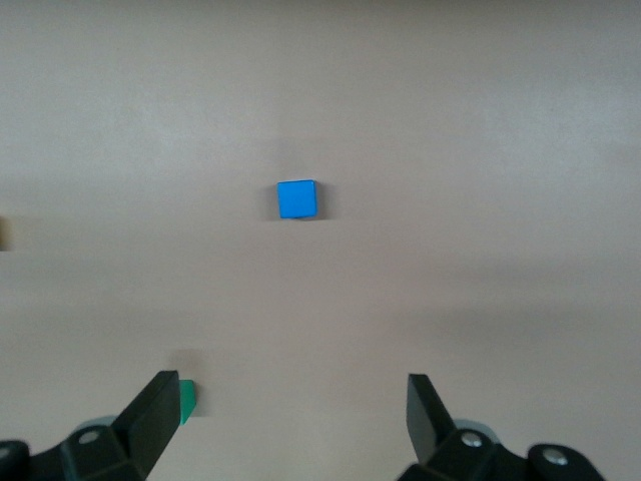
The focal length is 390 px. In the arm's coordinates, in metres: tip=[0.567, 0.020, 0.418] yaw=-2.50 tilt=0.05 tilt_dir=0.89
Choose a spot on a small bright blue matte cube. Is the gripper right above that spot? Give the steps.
Small bright blue matte cube: pixel (296, 194)
Going straight down, the gripper lands at: (326, 245)
Gap right in the image ≈ -0.038 m
Gap up in the image ≈ 0.076 m
Image right, in the arm's axes = (cos(yaw), sin(yaw)) = (cos(-2.50), sin(-2.50)) = (-0.801, -0.598)
Image up, in the arm's axes = (-sin(yaw), cos(yaw)) = (0.598, -0.801)
Move = gap right × image right + gap up × image up = -0.038 × (-0.801, -0.598) + 0.076 × (0.598, -0.801) = (0.076, -0.038) m
New position = tip + move = (0.567, 0.020) + (0.076, -0.038) = (0.643, -0.018) m
Distance to move = √(0.076² + (-0.038)²) = 0.085 m
Lined up (within 0.02 m)? 0.085 ≥ 0.02, so no
